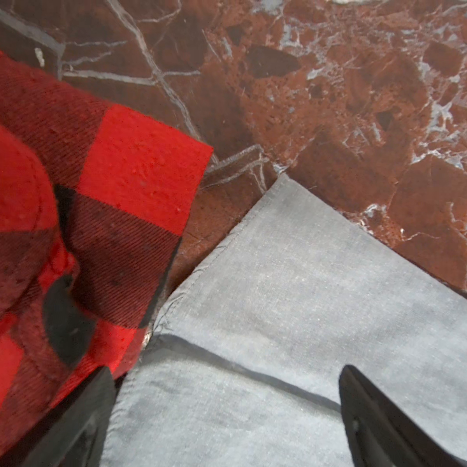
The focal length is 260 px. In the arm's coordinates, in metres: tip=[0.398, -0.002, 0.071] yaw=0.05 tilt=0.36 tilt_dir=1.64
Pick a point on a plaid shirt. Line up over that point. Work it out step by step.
Plaid shirt: pixel (23, 190)
Going straight down, the gripper lands at: (224, 314)
Gap right in the picture: about -0.055 m
Gap up in the picture: about 0.064 m
Picture right, in the arm's axes = (cos(yaw), sin(yaw)) = (cos(0.05), sin(0.05)) = (0.999, 0.050)
Picture up, in the arm's axes = (-sin(yaw), cos(yaw)) = (-0.050, 0.999)
Move = gap right * picture right + gap up * picture up = -0.055 * (0.999, 0.050) + 0.064 * (-0.050, 0.999) = (-0.058, 0.061) m
Goal = tip + move = (0.398, -0.002) + (-0.058, 0.061) = (0.340, 0.059) m
Length of the move = sqrt((-0.058)^2 + 0.061^2) = 0.084 m
Lined up to begin with (within 0.02 m)? 0.084 >= 0.02, so no
